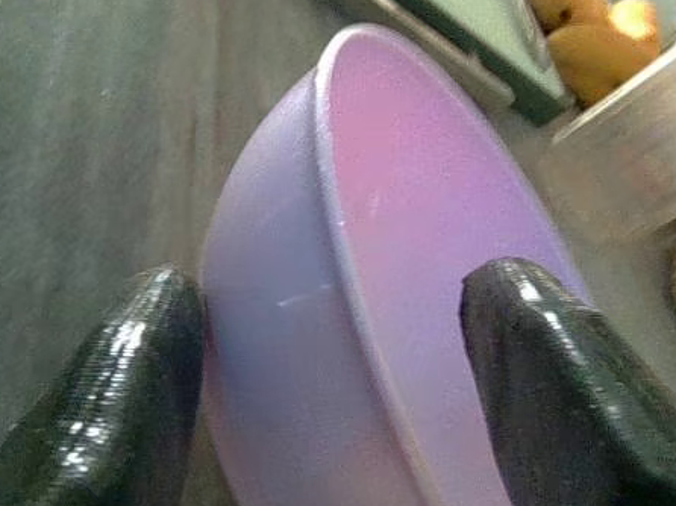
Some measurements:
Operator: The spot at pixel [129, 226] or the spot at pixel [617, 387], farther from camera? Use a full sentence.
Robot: Out of the spot at pixel [129, 226] and the spot at pixel [617, 387], the one further from the camera is the spot at pixel [129, 226].
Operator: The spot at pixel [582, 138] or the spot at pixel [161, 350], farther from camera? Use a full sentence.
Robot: Out of the spot at pixel [582, 138] and the spot at pixel [161, 350], the one further from the camera is the spot at pixel [582, 138].
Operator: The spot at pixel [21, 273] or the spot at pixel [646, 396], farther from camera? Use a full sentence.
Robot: Out of the spot at pixel [21, 273] and the spot at pixel [646, 396], the one further from the camera is the spot at pixel [21, 273].
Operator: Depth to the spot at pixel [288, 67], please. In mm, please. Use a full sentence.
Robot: As far as I can tell, the spot at pixel [288, 67] is 224 mm from the camera.
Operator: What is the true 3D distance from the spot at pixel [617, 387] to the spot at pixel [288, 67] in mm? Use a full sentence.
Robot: Measured point to point, the spot at pixel [617, 387] and the spot at pixel [288, 67] are 184 mm apart.
